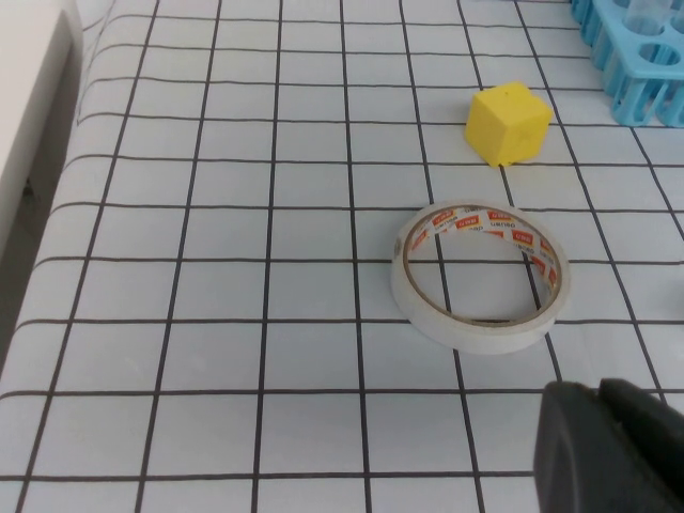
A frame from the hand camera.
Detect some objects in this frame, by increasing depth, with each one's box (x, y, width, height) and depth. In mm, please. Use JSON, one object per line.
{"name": "white tape roll", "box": [391, 200, 179, 155], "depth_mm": 341}
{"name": "yellow cube", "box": [465, 82, 88, 85], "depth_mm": 417}
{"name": "blue plastic tube rack", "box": [571, 0, 113, 127], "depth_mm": 430}

